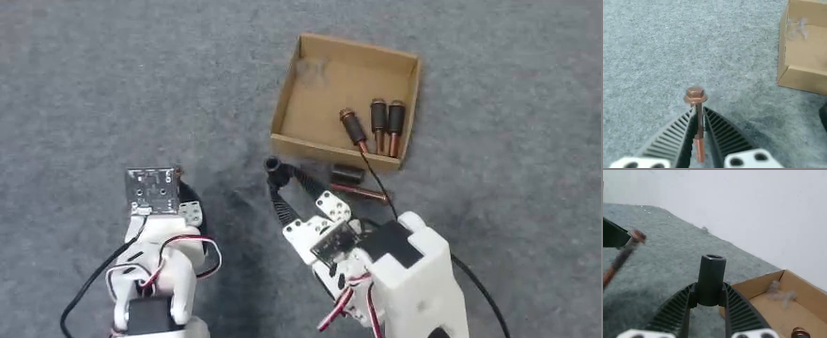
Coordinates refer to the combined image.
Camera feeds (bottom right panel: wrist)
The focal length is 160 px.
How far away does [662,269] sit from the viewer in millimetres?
266

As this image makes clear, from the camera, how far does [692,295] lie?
11.2cm

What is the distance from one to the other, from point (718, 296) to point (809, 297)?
0.216 m

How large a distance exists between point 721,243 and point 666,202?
0.298 m

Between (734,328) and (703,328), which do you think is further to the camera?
(703,328)

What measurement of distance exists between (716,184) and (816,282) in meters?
0.375

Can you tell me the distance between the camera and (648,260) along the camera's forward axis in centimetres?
27.8

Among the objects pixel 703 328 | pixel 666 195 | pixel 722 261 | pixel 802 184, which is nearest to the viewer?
pixel 722 261

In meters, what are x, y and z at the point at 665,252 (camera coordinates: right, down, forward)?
(-0.109, -0.003, 0.324)

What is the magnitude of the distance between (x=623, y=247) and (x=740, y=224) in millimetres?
345

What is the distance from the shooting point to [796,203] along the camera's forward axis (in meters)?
0.367

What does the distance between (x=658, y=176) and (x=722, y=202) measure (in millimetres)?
311

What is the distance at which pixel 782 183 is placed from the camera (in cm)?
37.6

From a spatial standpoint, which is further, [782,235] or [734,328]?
[782,235]

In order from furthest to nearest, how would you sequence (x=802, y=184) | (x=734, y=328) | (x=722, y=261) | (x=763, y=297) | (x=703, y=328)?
(x=802, y=184), (x=763, y=297), (x=703, y=328), (x=722, y=261), (x=734, y=328)

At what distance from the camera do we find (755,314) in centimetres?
8.8

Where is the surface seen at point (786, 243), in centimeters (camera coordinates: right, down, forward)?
(17.2, -2.6, 39.6)

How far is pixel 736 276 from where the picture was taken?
32.2 centimetres

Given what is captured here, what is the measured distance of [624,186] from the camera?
2.449 ft

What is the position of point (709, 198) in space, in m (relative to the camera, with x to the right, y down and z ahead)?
(-0.026, -0.174, 0.497)

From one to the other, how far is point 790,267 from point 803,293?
138 mm

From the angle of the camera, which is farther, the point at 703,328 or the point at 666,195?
the point at 666,195

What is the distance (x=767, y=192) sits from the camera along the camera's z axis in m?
0.397
